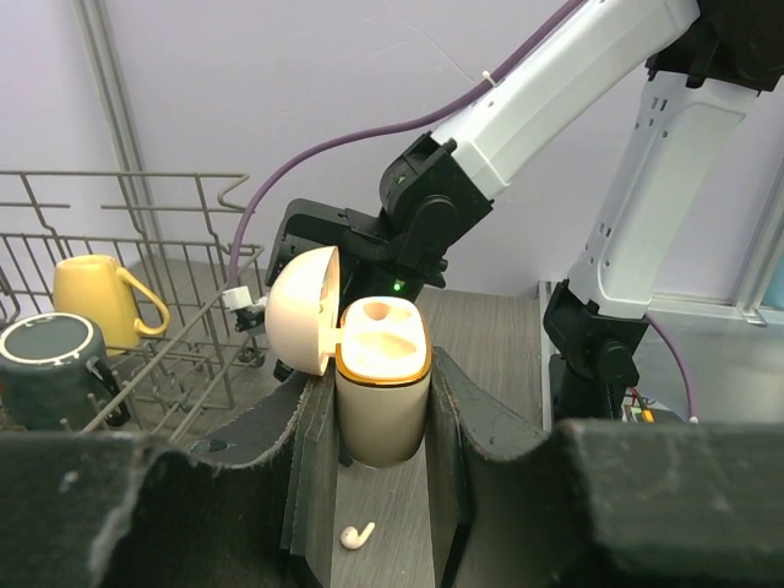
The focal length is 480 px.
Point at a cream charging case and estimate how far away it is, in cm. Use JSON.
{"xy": [380, 346], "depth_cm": 11.3}
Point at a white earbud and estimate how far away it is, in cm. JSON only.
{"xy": [352, 539], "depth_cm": 38.5}
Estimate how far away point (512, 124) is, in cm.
32.2
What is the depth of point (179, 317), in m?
0.695
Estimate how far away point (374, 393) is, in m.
0.104
